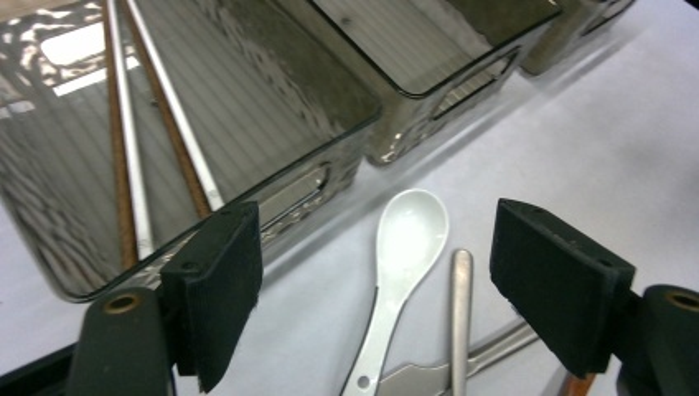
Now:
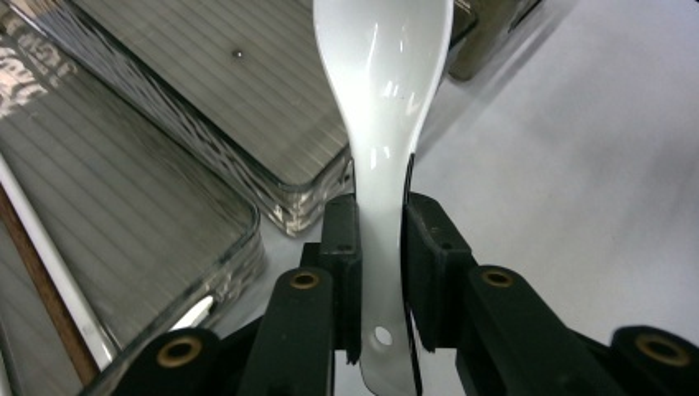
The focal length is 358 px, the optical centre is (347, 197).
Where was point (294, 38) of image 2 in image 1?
[392, 18]
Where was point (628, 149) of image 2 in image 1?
[677, 158]
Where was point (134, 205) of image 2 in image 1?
[252, 116]
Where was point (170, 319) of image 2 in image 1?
[312, 160]
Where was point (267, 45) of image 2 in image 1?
[370, 19]
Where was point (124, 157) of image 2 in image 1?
[248, 80]
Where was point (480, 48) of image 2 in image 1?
[554, 45]
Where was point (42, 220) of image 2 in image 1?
[181, 113]
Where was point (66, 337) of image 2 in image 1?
[193, 198]
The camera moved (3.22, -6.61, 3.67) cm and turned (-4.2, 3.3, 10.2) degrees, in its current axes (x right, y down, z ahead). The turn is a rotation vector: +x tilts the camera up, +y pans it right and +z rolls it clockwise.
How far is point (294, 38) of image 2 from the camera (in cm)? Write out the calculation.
Same point in image 1: (392, 18)
Lens distortion: small
With the camera's turn undone = (392, 18) rotated by (4.2, -3.3, -10.2) degrees = (337, -19)
Shift in y = -19 - 38 = -57 px
Pixels from centre = -19 - 197 = -216 px
Depth = (focal length × move down - pixels from centre × move ahead) / shift = (358 × (-6.61) - (-216) × 3.67) / (-57) = (-2366.38 - (-792.72)) / (-57) = -1573.66 / (-57) = 27.6 cm
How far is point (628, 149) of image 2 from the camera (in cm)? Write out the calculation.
Same point in image 1: (677, 158)
Lens distortion: small
With the camera's turn undone = (677, 158) rotated by (4.2, -3.3, -10.2) degrees = (632, 79)
Shift in y = 79 - 149 = -70 px
Pixels from centre = 79 - 197 = -118 px
Depth = (focal length × move down - pixels from centre × move ahead) / shift = (358 × (-6.61) - (-118) × 3.67) / (-70) = (-2366.38 - (-433.06)) / (-70) = -1933.32 / (-70) = 27.6 cm
